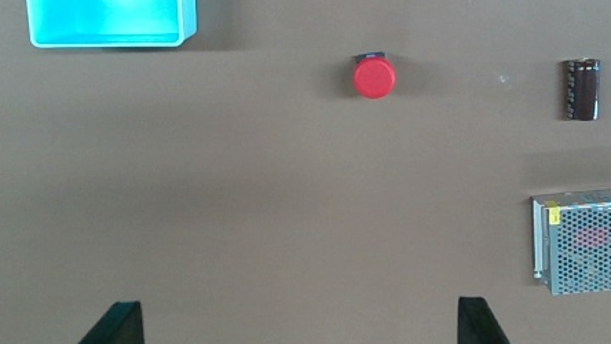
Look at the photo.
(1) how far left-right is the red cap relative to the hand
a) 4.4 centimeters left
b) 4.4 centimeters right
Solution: b
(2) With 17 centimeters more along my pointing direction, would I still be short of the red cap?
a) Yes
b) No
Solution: a
